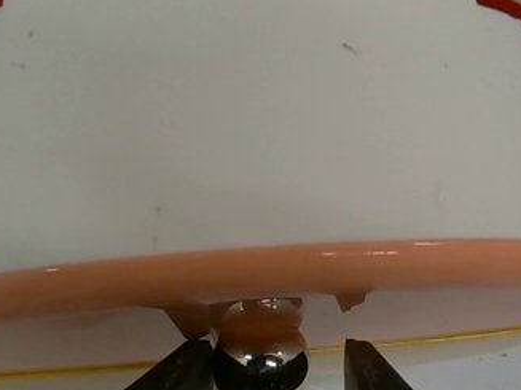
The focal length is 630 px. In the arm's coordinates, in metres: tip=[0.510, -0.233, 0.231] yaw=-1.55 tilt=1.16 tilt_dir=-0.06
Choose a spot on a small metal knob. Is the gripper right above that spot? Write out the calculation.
Small metal knob: at (258, 369)
Where the gripper would land: (276, 353)
Gap right in the picture ≈ -0.004 m
Gap up in the picture ≈ -0.005 m
Picture right, in the arm's axes = (cos(yaw), sin(yaw)) = (cos(-1.55), sin(-1.55)) = (0.021, -1.000)
Picture up, in the arm's axes = (-sin(yaw), cos(yaw)) = (1.000, 0.021)
Move = gap right × picture right + gap up × picture up = -0.004 × (0.021, -1.000) + (-0.005) × (1.000, 0.021) = (-0.005, 0.004) m
New position = tip + move = (0.510, -0.233) + (-0.005, 0.004) = (0.505, -0.229) m
Length of the move = √((-0.005)² + 0.004²) = 0.006 m
Lined up (within 0.02 m)? 0.006 < 0.02, so yes
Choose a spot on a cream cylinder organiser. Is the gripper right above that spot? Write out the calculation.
Cream cylinder organiser: at (217, 86)
Where the gripper would land: (276, 353)
Gap right in the picture ≈ -0.017 m
Gap up in the picture ≈ 0.043 m
Picture right, in the arm's axes = (cos(yaw), sin(yaw)) = (cos(-1.55), sin(-1.55)) = (0.021, -1.000)
Picture up, in the arm's axes = (-sin(yaw), cos(yaw)) = (1.000, 0.021)
Move = gap right × picture right + gap up × picture up = -0.017 × (0.021, -1.000) + 0.043 × (1.000, 0.021) = (0.043, 0.018) m
New position = tip + move = (0.510, -0.233) + (0.043, 0.018) = (0.553, -0.215) m
Length of the move = √(0.043² + 0.018²) = 0.047 m
Lined up (within 0.02 m)? 0.047 ≥ 0.02, so no
